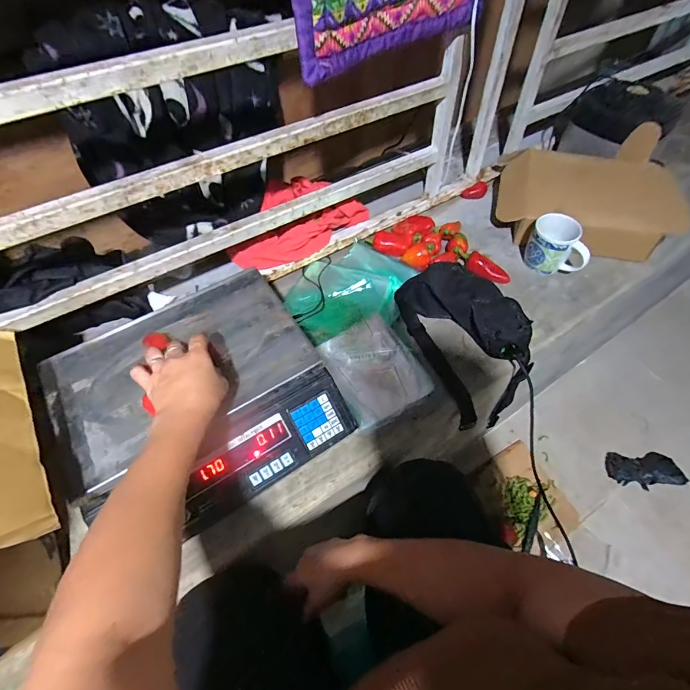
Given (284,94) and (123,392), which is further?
(284,94)

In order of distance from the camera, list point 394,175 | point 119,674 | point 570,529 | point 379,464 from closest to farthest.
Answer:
point 119,674, point 379,464, point 394,175, point 570,529

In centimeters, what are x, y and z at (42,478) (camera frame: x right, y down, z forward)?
(-30.4, 13.6, 40.0)

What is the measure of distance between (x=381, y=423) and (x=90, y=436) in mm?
376

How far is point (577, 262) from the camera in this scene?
70.4cm

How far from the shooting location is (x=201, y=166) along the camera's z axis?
536 millimetres

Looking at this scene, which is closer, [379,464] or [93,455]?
[93,455]

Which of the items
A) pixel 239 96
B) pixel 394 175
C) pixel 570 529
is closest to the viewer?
pixel 239 96

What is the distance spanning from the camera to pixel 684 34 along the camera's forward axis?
0.976 meters

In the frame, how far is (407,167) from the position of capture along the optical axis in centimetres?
72.4

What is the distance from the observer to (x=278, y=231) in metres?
0.716

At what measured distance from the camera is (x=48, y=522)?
37.1 cm

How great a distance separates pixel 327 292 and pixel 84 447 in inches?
17.63

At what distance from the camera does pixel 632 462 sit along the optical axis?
2.966 ft

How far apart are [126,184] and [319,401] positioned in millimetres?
381

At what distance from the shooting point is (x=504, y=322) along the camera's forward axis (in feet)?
1.967

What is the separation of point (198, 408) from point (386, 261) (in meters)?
0.475

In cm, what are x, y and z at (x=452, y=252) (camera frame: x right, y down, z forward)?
(21.8, -18.4, 74.4)

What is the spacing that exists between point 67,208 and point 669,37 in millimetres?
1493

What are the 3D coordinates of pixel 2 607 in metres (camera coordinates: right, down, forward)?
(-0.344, 0.266, 0.399)

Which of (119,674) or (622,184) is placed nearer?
(119,674)

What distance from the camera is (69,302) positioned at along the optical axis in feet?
1.882

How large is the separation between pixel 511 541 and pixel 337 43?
0.979 meters
